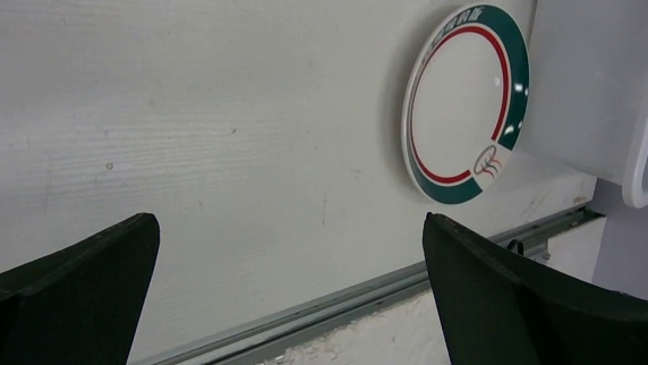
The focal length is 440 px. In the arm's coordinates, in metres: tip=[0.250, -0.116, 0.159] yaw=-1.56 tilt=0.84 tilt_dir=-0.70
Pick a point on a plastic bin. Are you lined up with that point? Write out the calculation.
Plastic bin: pixel (599, 28)
Where the gripper would land if lowered straight down: (145, 142)
Gap right in the picture: about 0.413 m
Gap up in the picture: about 0.072 m
Picture right, in the arm's axes = (cos(yaw), sin(yaw)) = (cos(-1.56), sin(-1.56)) = (0.011, -1.000)
Picture up, in the arm's axes = (-sin(yaw), cos(yaw)) = (1.000, 0.011)
Move = gap right * picture right + gap up * picture up = 0.413 * (0.011, -1.000) + 0.072 * (1.000, 0.011) = (0.077, -0.412) m
Goal = tip + move = (0.250, -0.116) + (0.077, -0.412) = (0.327, -0.528) m
Length of the move = sqrt(0.077^2 + (-0.412)^2) = 0.419 m
Lined up (within 0.02 m)? 0.419 >= 0.02, so no
